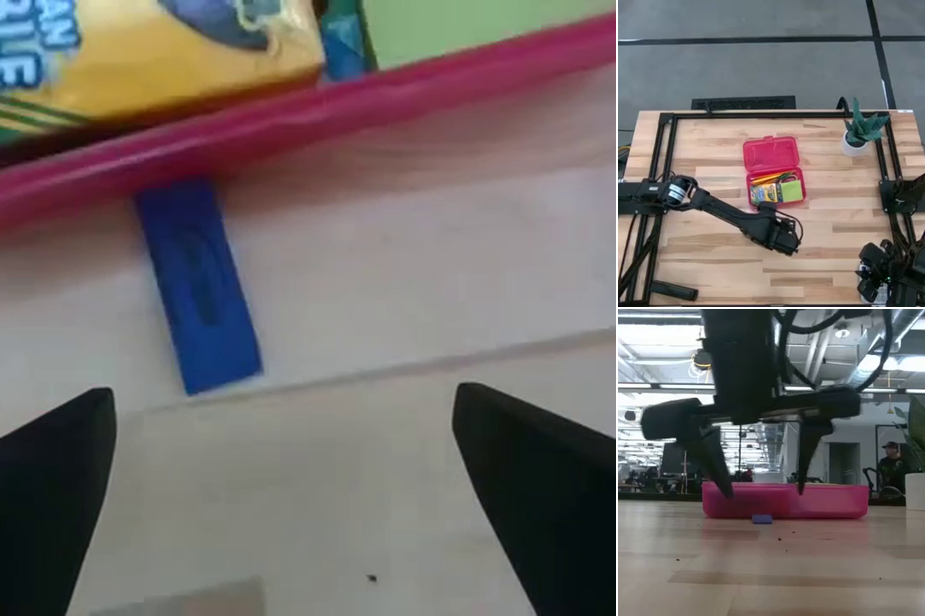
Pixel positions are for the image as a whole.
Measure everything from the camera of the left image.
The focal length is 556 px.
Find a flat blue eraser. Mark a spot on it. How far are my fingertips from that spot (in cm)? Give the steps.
Where the fingertips would meet: pixel (282, 410), depth ≈ 11.0 cm
Flat blue eraser: pixel (197, 286), depth ≈ 13.2 cm
Ahead = object depth - fingertip depth = 13.2 - 11.0 = 2.2 cm
Right of the fingertips ≈ -1.8 cm
Down from the fingertips ≈ -2.6 cm
Straight-line distance = √(ahead² + right² + down²) = √(2.2² + (-1.8)² + (-2.6)²) = 3.9 cm
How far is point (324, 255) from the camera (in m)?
0.140
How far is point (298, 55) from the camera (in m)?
0.105
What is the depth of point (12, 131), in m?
0.101
